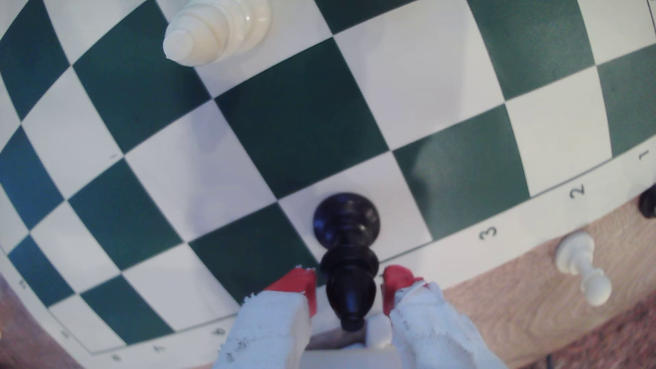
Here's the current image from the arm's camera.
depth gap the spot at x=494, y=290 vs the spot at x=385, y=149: 3.3 centimetres.
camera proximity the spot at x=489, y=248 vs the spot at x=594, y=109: The spot at x=594, y=109.
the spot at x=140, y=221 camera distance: 12.9 centimetres.
